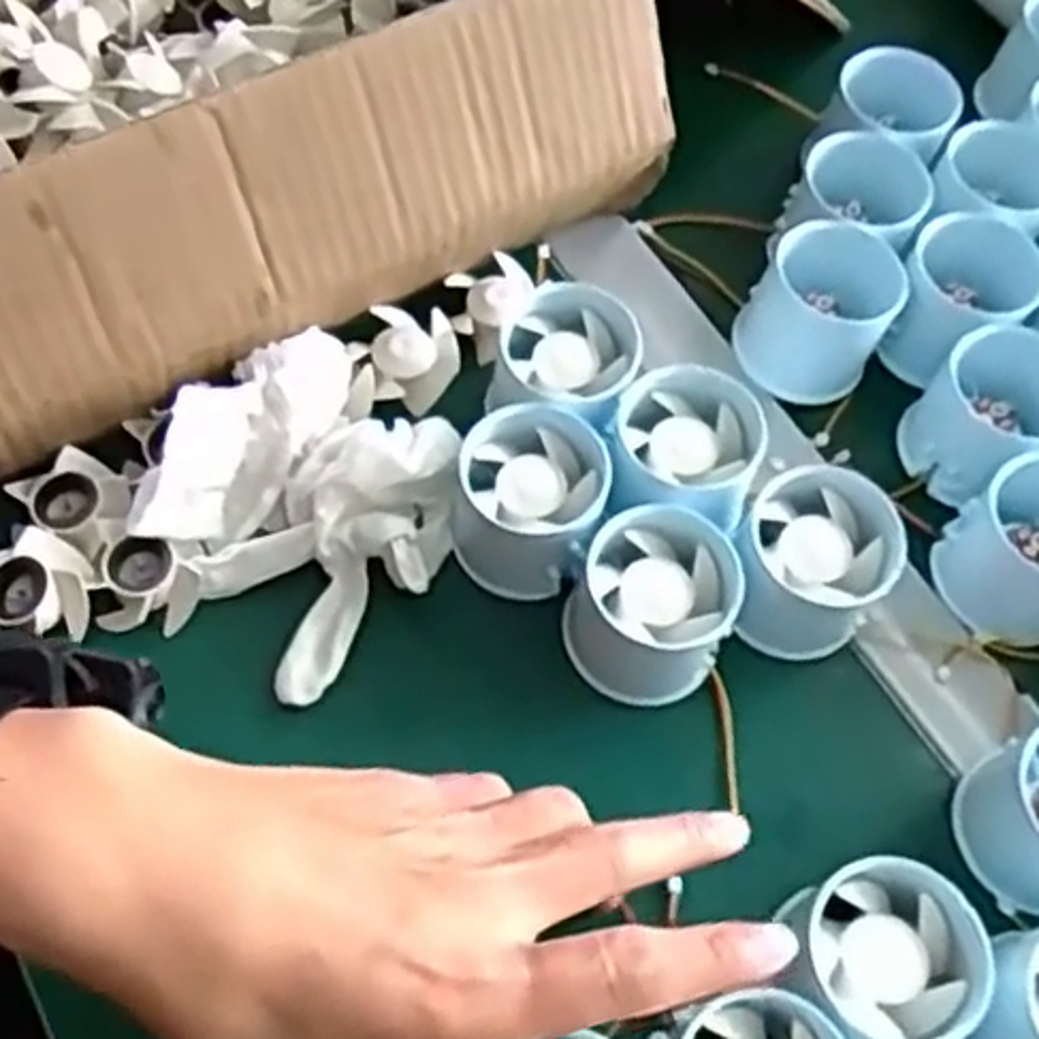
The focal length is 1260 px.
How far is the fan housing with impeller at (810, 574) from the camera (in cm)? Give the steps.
Endpoints: (820, 463), (820, 660)
Real size ~ 6.9 cm
Size in pixels = 660 - 463 = 197 px
Depth = focal length * real size / size in pixels = 1260 * 6.9 / 197 = 44.1 cm
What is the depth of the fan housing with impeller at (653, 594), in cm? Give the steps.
Endpoints: (651, 504), (651, 708)
Real size ~ 7.0 cm
Size in pixels = 708 - 504 = 204 px
Depth = focal length * real size / size in pixels = 1260 * 7.0 / 204 = 43.2 cm
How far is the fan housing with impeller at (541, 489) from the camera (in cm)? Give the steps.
Endpoints: (531, 403), (531, 602)
Real size ~ 7.1 cm
Size in pixels = 602 - 403 = 199 px
Depth = focal length * real size / size in pixels = 1260 * 7.1 / 199 = 45.0 cm
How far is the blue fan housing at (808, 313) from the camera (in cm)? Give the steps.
Endpoints: (867, 228), (768, 394)
Real size ~ 7.8 cm
Size in pixels = sqrt((867 - 768)**2 + (394 - 228)**2) = 193 px
Depth = focal length * real size / size in pixels = 1260 * 7.8 / 193 = 50.9 cm
